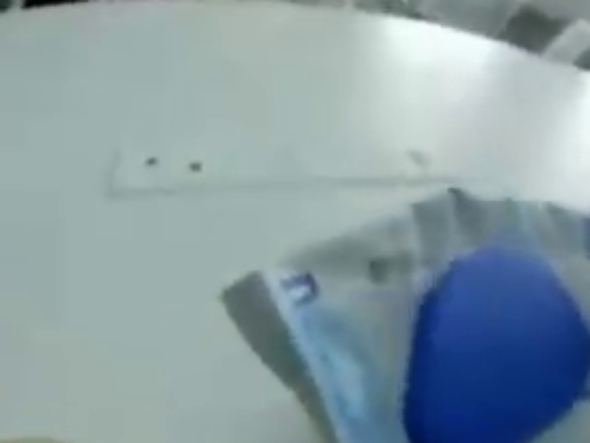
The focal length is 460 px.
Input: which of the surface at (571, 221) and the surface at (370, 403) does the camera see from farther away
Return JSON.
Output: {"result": "surface at (571, 221)"}
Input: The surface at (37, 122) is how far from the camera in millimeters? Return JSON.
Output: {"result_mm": 364}
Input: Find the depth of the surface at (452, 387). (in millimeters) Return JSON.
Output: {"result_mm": 133}
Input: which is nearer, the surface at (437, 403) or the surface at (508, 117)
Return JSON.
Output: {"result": "surface at (437, 403)"}
